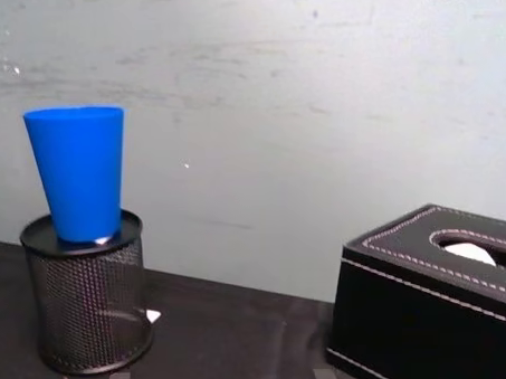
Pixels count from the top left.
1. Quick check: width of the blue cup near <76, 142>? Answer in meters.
0.050
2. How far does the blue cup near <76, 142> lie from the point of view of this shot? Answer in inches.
10.2
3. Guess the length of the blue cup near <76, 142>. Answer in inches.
3.7
